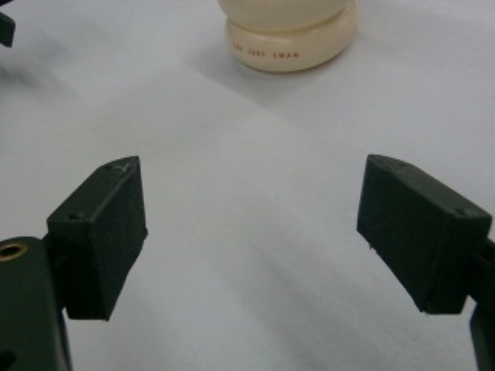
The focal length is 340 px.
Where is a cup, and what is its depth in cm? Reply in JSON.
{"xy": [291, 36], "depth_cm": 22.7}
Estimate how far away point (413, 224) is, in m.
0.08
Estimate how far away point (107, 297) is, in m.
0.08
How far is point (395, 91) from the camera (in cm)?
22.2
